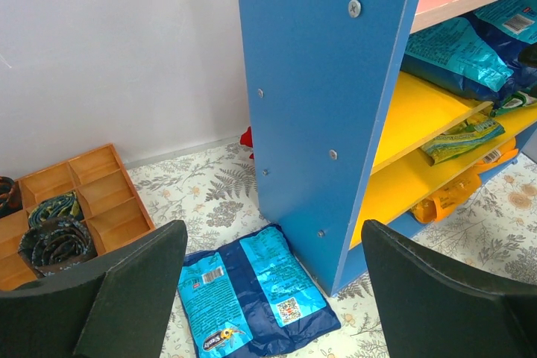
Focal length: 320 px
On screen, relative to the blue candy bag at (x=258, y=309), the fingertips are higher.
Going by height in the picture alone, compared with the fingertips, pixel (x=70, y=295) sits lower.
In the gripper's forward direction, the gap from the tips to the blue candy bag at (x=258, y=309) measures 6.4 centimeters.
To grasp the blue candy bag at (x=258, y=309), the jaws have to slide left.
